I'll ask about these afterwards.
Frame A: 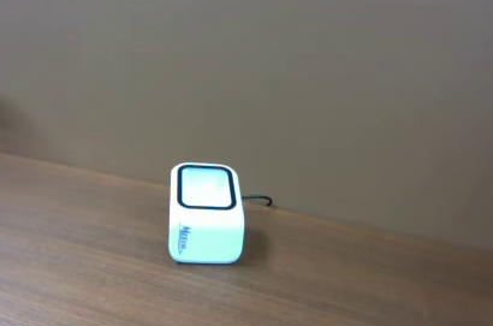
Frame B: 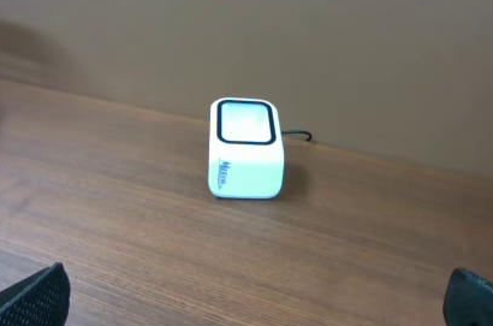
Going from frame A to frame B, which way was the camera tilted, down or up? down
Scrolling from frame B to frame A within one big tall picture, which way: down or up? up
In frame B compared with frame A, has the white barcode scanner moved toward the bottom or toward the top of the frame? toward the top
